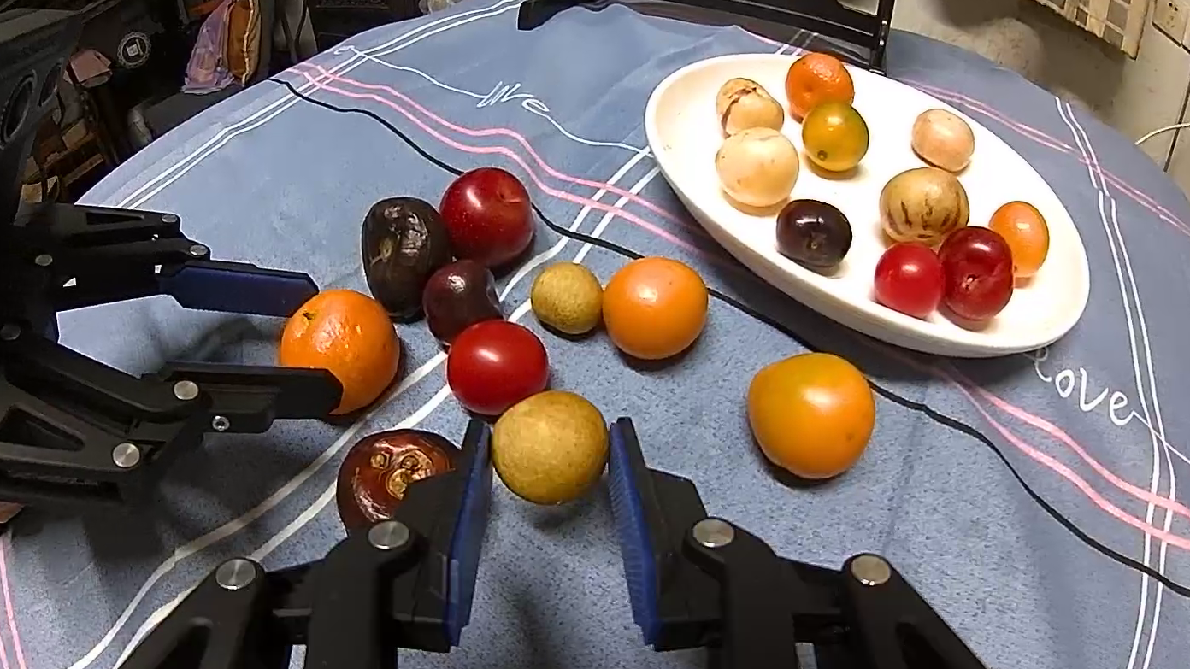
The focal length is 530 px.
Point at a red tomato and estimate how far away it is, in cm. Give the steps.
Location: (496, 362)
Opposite edges: (450, 389), (538, 340)
Span in the image = sqrt((538 - 450)**2 + (389 - 340)**2) = 101 px
Physical span ~ 3.2 cm
Depth = focal length * physical span / span in the image = 530 * 3.2 / 101 = 16.8 cm
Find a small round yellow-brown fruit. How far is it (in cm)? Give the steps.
Location: (567, 293)
Opposite edges: (530, 298), (602, 298)
Span in the image = 602 - 530 = 72 px
Physical span ~ 2.6 cm
Depth = focal length * physical span / span in the image = 530 * 2.6 / 72 = 19.1 cm
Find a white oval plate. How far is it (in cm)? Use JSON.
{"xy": [686, 138], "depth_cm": 25.4}
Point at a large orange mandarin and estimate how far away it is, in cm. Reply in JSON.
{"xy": [344, 331], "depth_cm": 16.0}
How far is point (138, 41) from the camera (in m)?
2.639
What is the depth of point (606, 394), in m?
0.177
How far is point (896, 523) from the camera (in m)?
0.124
